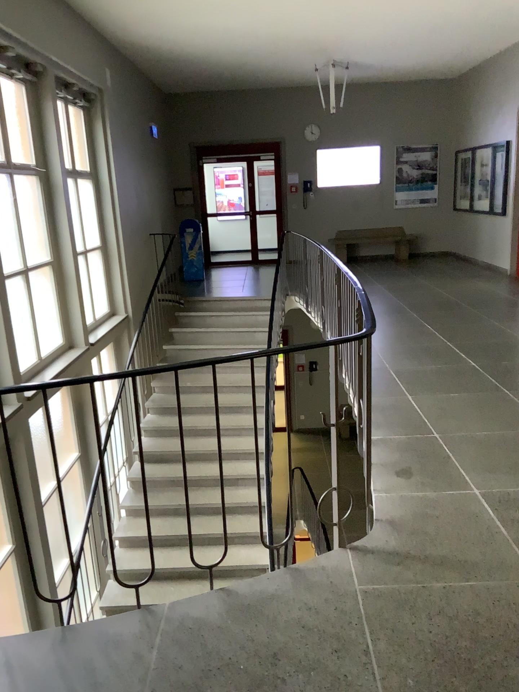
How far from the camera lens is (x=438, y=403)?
399 centimetres

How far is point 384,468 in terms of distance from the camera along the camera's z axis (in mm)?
3100

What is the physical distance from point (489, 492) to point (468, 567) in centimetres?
64

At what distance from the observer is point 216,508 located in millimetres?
2197

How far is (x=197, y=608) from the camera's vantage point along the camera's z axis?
2.09 m

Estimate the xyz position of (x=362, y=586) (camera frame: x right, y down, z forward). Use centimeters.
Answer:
(39, 94, 218)

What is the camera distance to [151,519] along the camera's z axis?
6.92 feet

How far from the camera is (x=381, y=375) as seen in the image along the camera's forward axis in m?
4.56

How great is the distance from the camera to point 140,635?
1983mm

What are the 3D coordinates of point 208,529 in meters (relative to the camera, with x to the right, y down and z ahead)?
(-0.19, 0.73, 2.19)

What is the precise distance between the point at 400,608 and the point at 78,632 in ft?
3.75

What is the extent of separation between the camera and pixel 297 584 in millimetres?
2213

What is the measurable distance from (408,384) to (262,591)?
8.33 ft

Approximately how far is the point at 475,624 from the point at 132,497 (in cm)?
127

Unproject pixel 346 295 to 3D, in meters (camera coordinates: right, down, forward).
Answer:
(0.61, -0.31, 4.01)

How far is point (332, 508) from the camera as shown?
2451 mm
